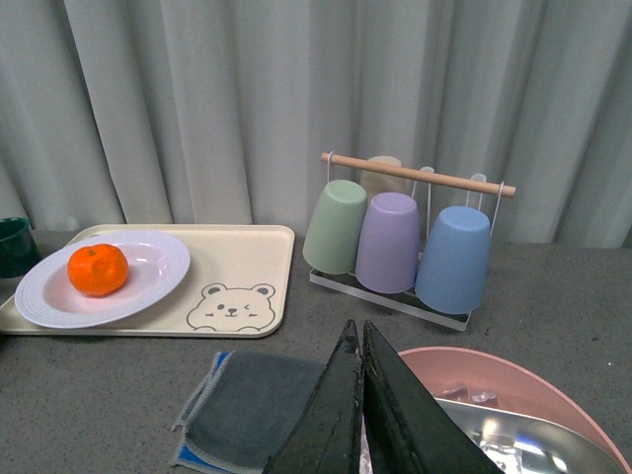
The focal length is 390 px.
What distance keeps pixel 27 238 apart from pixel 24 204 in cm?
15.2

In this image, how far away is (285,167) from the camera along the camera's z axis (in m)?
0.649

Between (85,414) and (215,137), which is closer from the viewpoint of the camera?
(85,414)

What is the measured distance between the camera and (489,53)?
552mm

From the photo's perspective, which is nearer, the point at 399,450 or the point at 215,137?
the point at 399,450

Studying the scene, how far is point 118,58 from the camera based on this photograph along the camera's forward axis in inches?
21.68

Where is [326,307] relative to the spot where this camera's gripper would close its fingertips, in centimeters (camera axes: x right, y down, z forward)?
(0.6, 6.9, 44.7)

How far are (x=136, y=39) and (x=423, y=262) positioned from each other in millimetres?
511

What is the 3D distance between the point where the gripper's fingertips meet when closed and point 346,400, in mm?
30

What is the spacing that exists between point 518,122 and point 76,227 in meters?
0.807

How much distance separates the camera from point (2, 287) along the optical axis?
599mm

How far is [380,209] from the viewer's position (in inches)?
17.43

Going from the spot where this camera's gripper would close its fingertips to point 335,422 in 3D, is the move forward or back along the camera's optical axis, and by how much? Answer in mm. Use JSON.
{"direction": "back", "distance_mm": 34}

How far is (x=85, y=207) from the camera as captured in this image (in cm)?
70.4

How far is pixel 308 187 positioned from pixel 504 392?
16.85 inches

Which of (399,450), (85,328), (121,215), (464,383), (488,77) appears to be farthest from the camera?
(121,215)

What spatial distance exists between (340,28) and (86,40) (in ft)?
1.134

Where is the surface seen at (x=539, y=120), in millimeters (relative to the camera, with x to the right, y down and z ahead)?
(352, -191, 616)

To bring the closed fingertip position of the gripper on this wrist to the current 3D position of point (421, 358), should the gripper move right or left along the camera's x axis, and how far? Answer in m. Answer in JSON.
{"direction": "right", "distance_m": 0.085}

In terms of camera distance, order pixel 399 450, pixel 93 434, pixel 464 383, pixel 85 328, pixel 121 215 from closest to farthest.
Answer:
pixel 399 450 < pixel 464 383 < pixel 93 434 < pixel 85 328 < pixel 121 215

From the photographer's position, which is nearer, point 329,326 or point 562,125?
point 329,326

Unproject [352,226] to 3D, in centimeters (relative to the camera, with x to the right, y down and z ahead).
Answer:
(4.3, -1.9, 47.9)

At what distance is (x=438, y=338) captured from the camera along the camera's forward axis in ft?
1.619

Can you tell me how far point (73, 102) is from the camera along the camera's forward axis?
0.595 meters

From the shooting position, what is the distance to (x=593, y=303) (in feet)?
1.805

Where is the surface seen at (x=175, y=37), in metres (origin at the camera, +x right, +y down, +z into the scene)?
(-0.190, -0.277, 0.526)

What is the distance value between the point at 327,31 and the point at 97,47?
1.037ft
